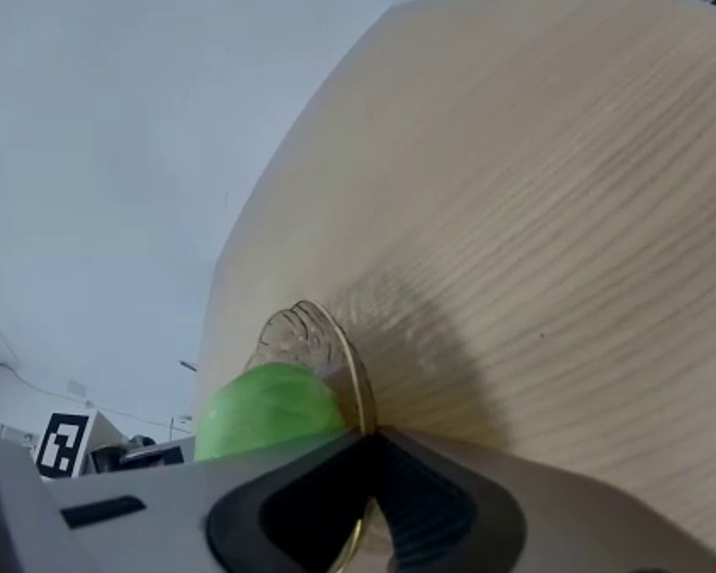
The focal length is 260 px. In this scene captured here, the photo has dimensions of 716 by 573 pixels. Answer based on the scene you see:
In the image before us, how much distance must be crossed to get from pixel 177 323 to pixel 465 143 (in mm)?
1467

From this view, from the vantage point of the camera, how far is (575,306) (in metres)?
0.076

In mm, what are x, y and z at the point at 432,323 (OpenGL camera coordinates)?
(38, -19, -125)

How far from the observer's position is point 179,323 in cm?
118.1

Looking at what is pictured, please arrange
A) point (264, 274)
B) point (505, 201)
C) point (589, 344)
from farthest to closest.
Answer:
point (264, 274) → point (505, 201) → point (589, 344)

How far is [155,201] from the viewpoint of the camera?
724 mm

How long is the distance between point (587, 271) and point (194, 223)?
1024 mm

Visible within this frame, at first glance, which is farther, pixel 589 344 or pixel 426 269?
pixel 426 269

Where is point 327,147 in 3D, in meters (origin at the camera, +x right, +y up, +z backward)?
(-0.045, 0.201, -0.349)

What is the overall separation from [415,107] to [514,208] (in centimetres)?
15.6

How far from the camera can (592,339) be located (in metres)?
0.068

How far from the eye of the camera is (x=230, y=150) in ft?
2.241

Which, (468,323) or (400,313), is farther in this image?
(400,313)

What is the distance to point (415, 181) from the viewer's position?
171mm

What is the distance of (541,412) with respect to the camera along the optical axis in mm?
73

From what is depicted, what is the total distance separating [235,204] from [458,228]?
34.10 inches

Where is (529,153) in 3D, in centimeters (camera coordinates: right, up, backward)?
(8.6, 6.9, -10.8)

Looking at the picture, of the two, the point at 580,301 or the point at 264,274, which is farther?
the point at 264,274

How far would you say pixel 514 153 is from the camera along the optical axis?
11.5 cm

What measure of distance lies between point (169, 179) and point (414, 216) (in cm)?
87.6

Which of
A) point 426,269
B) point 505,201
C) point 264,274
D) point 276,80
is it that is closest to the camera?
point 505,201

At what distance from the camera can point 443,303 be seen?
12.4 centimetres

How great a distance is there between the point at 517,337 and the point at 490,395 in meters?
0.026
